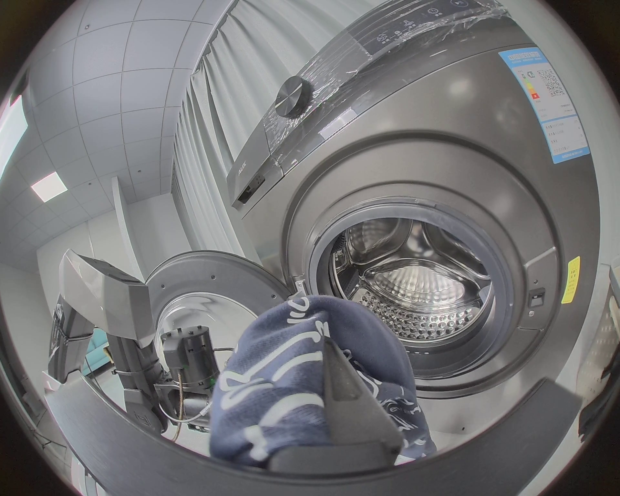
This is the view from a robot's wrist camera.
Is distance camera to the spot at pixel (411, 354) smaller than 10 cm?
nope
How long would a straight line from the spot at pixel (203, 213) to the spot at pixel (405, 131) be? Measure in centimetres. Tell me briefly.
My estimate is 207.2 cm.
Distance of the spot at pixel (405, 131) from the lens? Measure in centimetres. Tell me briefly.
Somewhere near 13.1 cm.
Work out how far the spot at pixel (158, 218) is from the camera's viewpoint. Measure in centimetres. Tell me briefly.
304.8 cm from the camera.
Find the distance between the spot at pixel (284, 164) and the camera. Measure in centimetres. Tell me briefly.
Estimated at 24.1 cm.
